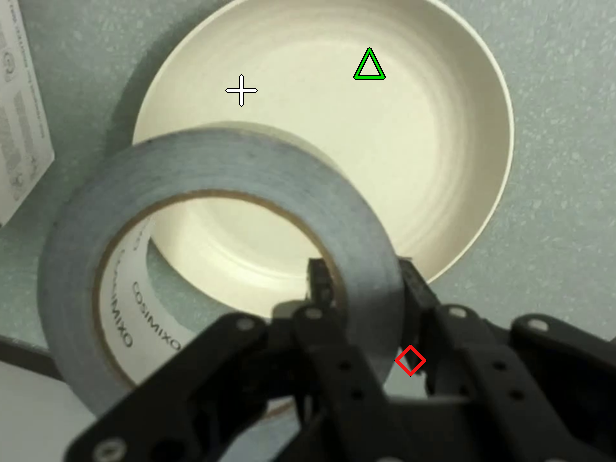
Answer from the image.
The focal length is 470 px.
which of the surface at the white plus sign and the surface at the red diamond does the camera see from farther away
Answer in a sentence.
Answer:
Comparing how far the surface at the white plus sign and the surface at the red diamond are from the camera, the farther is the surface at the white plus sign.
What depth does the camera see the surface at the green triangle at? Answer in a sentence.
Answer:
From the lens, the surface at the green triangle is about 31.1 cm away.
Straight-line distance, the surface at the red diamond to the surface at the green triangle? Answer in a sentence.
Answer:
Measured point to point, the surface at the red diamond and the surface at the green triangle are 21.9 cm apart.
